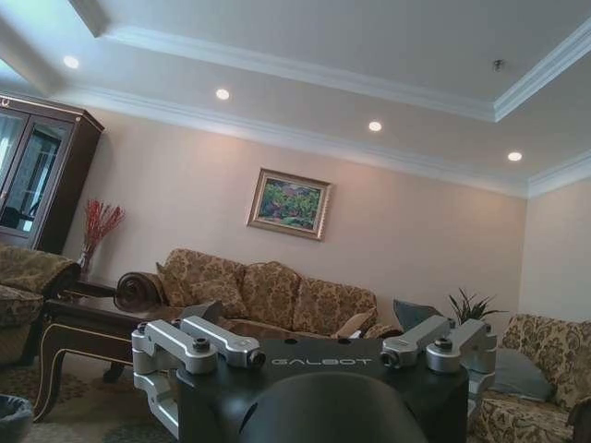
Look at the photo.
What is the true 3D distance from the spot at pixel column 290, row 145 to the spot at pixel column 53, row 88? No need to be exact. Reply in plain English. Straight-line distance, the spot at pixel column 290, row 145 to the spot at pixel column 53, row 88: 9 feet.
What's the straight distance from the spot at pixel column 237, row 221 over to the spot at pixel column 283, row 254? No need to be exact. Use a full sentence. The spot at pixel column 283, row 254 lies at a distance from the spot at pixel column 237, row 221 of about 2 feet.
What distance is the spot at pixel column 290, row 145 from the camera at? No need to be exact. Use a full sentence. In camera coordinates, the spot at pixel column 290, row 145 has a depth of 13 feet.
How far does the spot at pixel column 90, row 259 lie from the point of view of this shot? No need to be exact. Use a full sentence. The distance from the camera to the spot at pixel column 90, row 259 comes out to 12 feet.
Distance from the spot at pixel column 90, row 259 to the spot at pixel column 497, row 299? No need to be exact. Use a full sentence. The straight-line distance between the spot at pixel column 497, row 299 and the spot at pixel column 90, row 259 is 14 feet.
